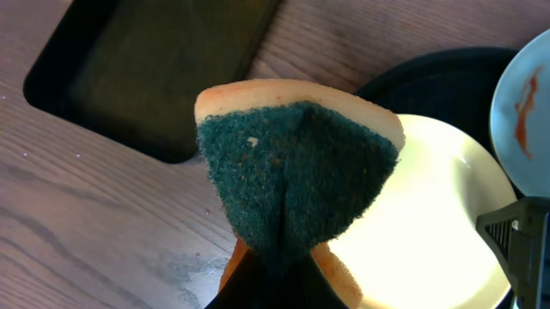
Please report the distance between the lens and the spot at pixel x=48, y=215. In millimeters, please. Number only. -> 276
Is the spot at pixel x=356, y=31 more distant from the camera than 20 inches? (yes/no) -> No
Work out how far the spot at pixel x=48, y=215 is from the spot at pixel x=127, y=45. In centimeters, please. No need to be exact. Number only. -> 20
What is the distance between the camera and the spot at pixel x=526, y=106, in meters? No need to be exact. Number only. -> 0.25
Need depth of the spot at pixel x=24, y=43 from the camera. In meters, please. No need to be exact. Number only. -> 0.32
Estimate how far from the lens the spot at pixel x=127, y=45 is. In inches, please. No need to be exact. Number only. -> 12
